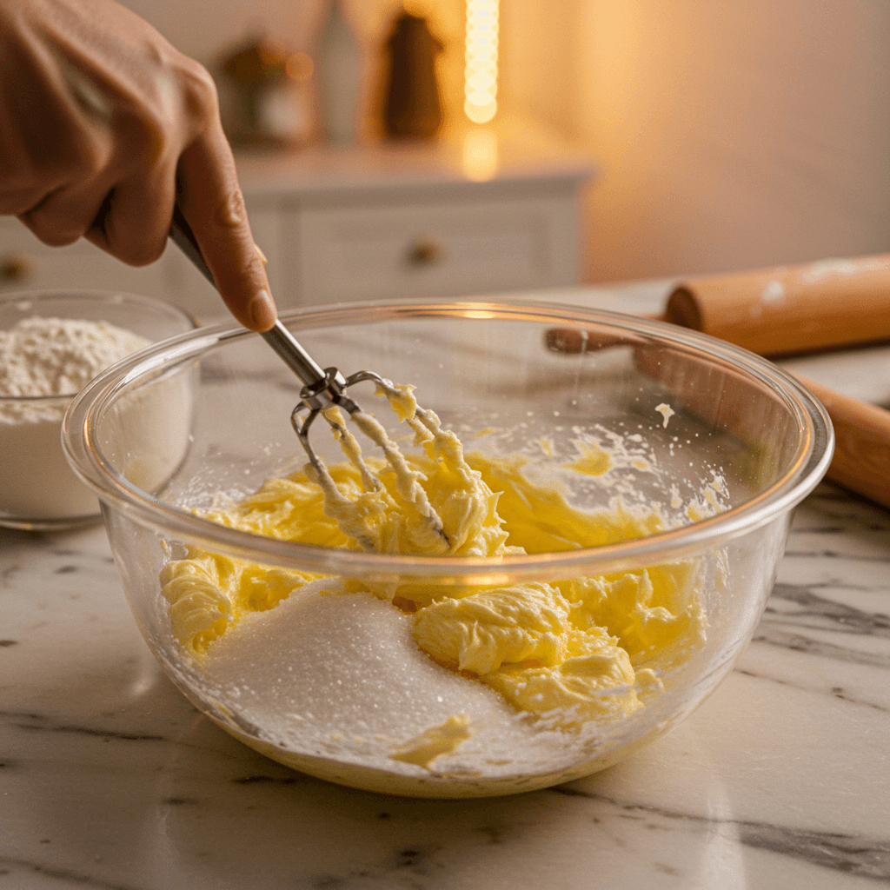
the bowl rim located at [452, 565] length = 25.8cm
dist the metal whisk attachment located at [335, 402] to the sugar pile located at [362, 689] = 13.5cm
